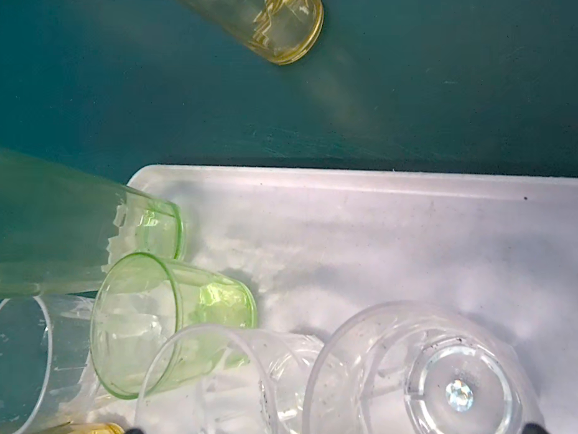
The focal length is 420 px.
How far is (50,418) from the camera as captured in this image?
0.904 ft

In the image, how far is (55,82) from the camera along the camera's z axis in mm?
510

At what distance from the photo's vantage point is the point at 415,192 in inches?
9.53

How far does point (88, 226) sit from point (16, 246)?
3.9cm

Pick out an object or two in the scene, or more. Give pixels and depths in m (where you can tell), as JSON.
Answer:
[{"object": "tall green glass", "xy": [34, 227]}, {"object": "tray", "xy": [499, 253], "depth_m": 0.212}]

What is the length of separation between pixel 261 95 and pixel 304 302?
6.06 inches

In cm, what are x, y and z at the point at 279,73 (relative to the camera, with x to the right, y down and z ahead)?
(-0.6, -10.2, 32.3)

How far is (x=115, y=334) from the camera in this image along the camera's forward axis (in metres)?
0.26

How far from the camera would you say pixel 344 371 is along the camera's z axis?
170 millimetres

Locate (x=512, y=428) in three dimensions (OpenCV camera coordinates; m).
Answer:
(0.107, 0.093, 0.190)

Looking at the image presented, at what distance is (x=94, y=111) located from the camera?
0.45m

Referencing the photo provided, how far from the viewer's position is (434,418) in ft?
0.69

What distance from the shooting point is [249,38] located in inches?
11.35

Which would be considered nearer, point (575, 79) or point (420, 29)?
point (575, 79)

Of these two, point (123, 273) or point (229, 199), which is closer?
point (123, 273)

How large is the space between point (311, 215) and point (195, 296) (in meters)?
0.09

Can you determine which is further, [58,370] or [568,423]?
[58,370]

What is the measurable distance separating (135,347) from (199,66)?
0.23 meters
